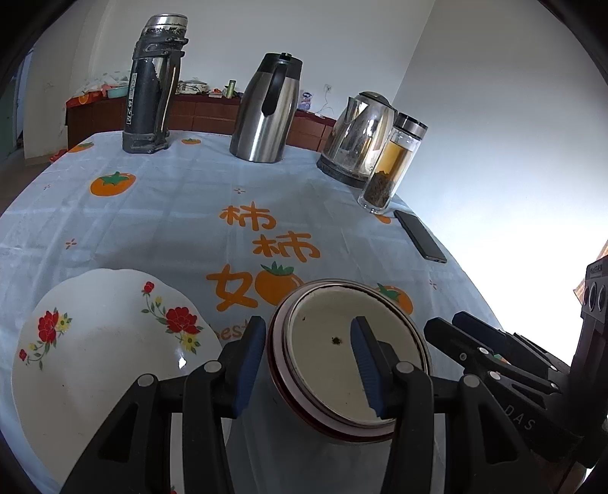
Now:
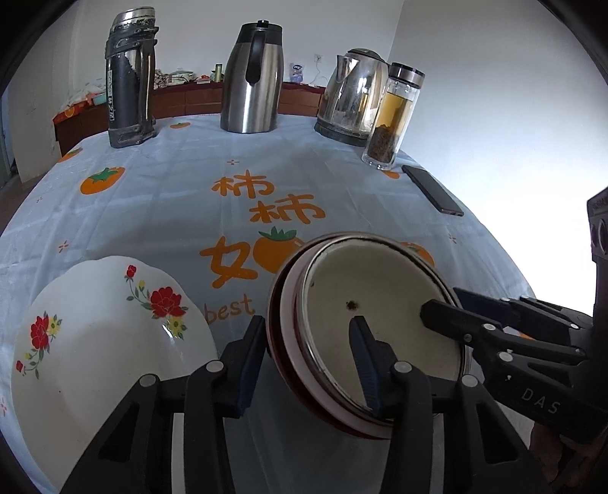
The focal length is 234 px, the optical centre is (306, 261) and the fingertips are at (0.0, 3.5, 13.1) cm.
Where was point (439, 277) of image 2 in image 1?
[413, 326]
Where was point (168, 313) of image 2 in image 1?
[182, 330]
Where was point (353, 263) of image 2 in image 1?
[337, 306]
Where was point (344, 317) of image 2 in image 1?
[328, 351]
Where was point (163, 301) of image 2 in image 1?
[179, 319]
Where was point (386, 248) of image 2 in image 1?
[367, 296]
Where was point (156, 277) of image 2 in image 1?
[173, 296]
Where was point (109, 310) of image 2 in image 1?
[122, 318]
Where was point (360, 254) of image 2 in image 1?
[343, 298]
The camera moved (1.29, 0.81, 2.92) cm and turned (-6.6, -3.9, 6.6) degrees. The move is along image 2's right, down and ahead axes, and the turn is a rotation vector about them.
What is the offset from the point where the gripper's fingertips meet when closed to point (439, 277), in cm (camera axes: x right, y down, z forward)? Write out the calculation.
Match in image 1: (413, 326)
Lens distortion: too large to triangulate
Depth: about 14.2 cm
Right of the camera: about 9.1 cm
Down from the camera: about 1.1 cm
Offset = (right, down, depth) - fingertips = (9.1, 1.1, 14.2) - (0.0, 3.5, 13.1) = (9.1, -2.4, 1.1) cm
Would the fingertips close on that exact spot? no
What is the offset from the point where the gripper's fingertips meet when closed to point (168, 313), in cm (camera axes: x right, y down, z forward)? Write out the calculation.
Match in image 1: (182, 330)
Lens distortion: too large to triangulate
Depth: about 11.9 cm
Right of the camera: about -8.2 cm
Down from the camera: about 3.1 cm
Offset = (right, down, depth) - fingertips = (-8.2, 3.1, 11.9) - (0.0, 3.5, 13.1) = (-8.2, -0.4, -1.2) cm
Would the fingertips close on that exact spot? no
